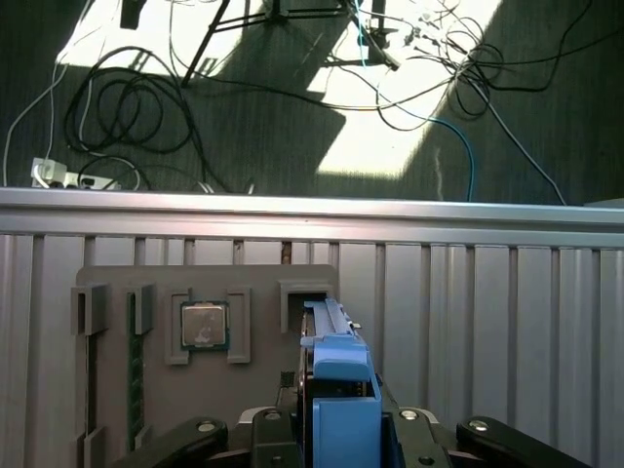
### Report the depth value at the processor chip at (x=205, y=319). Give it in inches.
Approx. 11.7 in

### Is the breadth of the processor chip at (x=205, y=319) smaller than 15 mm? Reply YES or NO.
NO

